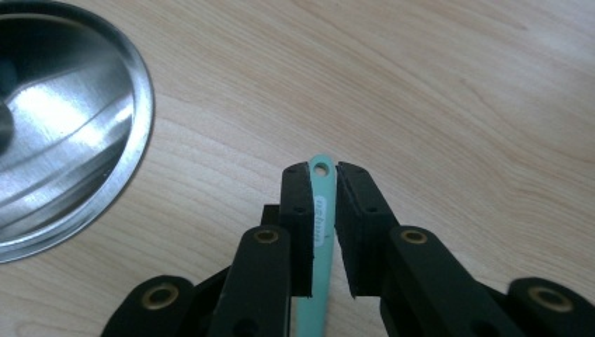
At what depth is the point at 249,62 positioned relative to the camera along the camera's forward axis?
0.574 ft

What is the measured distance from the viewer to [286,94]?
0.563 ft

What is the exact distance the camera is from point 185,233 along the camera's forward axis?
0.15 meters

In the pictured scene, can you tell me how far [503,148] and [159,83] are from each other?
19.7 centimetres

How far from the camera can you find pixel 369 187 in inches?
3.55

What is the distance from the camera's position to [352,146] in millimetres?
167

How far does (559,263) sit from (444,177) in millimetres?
73

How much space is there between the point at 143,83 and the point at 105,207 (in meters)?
0.07

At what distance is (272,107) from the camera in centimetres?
16.9

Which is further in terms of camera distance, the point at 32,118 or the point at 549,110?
the point at 549,110

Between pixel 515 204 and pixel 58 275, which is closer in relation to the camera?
pixel 58 275

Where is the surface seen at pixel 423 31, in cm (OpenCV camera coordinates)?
(7.8, -8.5, 18.7)

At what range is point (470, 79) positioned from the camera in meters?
0.18

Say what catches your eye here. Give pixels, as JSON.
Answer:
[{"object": "flat mint-green handle", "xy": [320, 211]}]

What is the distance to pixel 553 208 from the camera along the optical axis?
0.541 feet

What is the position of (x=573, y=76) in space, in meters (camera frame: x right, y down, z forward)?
(0.170, -0.057, 0.185)

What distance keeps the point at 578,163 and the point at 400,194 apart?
4.21 inches
